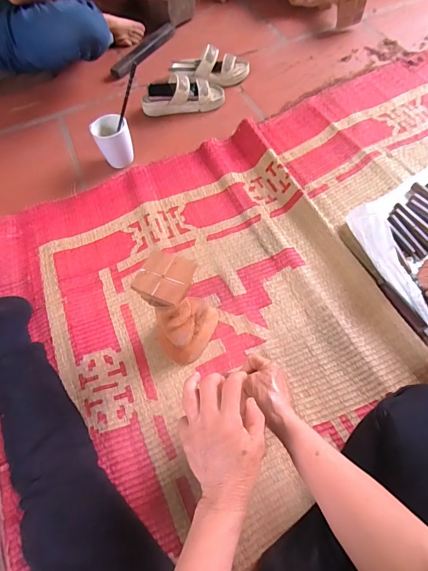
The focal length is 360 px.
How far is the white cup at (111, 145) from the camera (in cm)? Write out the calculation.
Edges: (102, 115), (129, 166)
Real size ≈ 14.2 cm
Size in pixels = √((129 − 102)² + (166 − 115)²) = 58 px
Distance = focal length × real size / size in pixels = 360 × 14.2 / 58 = 88.1 cm
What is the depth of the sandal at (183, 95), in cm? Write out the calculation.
Edges: (142, 99), (224, 90)
Real size ≈ 22.8 cm
Size in pixels = √((224 − 142)² + (99 − 90)²) = 82 px
Distance = focal length × real size / size in pixels = 360 × 22.8 / 82 = 100.1 cm
